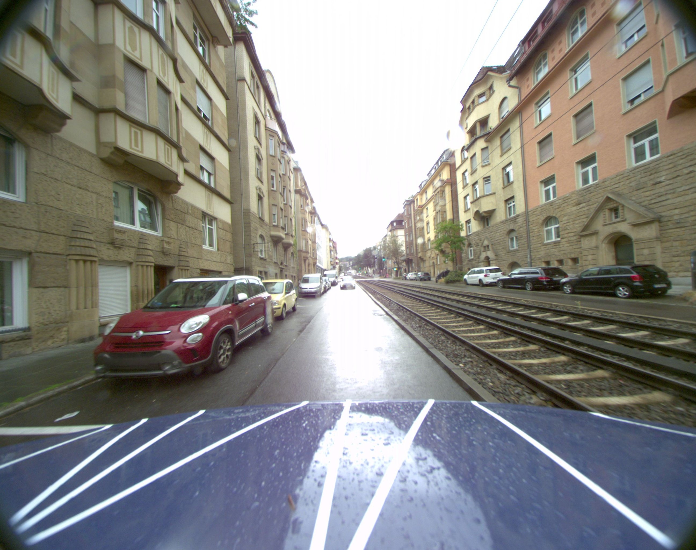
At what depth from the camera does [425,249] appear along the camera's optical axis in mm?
50555

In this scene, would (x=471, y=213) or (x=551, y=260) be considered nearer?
(x=551, y=260)

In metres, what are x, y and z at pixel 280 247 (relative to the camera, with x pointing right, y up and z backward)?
(-7.03, 3.10, -24.97)

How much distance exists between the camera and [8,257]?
4.91 m

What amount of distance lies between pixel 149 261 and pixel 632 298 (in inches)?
774

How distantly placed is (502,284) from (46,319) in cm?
2229

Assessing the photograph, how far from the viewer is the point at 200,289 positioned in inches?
191

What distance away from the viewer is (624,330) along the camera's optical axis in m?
6.07

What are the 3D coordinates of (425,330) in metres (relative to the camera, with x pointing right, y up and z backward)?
(2.25, -1.56, -7.26)

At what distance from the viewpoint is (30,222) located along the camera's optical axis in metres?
5.28

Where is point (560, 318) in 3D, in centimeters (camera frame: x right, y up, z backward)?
(684, -133, -790)

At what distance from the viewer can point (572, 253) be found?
17.6 m

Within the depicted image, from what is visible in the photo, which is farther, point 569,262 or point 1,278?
point 569,262

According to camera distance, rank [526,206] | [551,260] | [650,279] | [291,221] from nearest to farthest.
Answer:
1. [650,279]
2. [551,260]
3. [526,206]
4. [291,221]

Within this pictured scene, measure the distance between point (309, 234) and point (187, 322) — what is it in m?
41.8

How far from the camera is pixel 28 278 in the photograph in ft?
17.1

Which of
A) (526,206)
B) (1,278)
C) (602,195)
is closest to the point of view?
(1,278)

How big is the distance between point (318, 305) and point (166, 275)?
7305mm

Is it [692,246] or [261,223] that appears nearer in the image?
[692,246]

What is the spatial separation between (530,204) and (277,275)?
23.8m

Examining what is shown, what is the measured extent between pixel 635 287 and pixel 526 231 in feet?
44.3

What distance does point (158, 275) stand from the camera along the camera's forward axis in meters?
9.37

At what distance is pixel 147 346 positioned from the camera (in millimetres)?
3438
